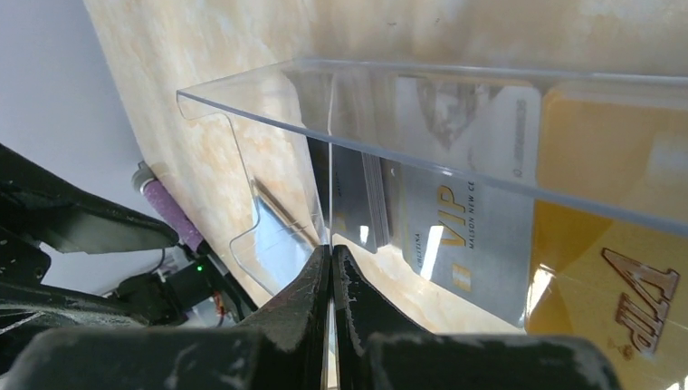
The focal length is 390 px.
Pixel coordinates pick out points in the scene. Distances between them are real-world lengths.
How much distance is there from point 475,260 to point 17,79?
744 millimetres

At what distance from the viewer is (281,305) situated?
88mm

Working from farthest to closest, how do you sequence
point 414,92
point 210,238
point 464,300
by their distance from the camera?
point 210,238, point 464,300, point 414,92

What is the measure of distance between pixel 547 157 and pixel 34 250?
0.23 meters

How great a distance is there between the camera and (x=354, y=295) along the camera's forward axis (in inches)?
3.68

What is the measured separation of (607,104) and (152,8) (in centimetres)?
36.5

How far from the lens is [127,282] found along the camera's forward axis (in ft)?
1.86

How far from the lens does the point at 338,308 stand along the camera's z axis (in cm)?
8.9

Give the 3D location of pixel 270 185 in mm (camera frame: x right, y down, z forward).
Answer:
(-56, -7, 298)

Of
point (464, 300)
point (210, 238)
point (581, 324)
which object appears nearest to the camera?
point (581, 324)

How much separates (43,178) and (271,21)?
128mm

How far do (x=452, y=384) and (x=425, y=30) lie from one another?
0.412 ft

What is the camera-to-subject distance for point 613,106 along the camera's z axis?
0.09 m

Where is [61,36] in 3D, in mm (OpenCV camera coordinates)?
(-442, -247, 606)

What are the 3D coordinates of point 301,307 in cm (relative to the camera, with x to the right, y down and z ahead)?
(-0.9, 2.5, 8.7)

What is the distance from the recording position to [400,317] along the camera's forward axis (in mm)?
81

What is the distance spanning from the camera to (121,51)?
49.7 centimetres

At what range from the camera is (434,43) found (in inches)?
5.18

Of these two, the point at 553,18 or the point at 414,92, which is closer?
the point at 553,18

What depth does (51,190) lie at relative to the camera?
0.528 feet

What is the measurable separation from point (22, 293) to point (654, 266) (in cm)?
19.6

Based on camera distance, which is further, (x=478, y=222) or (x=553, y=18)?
(x=478, y=222)

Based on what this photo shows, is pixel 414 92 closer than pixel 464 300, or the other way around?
pixel 414 92
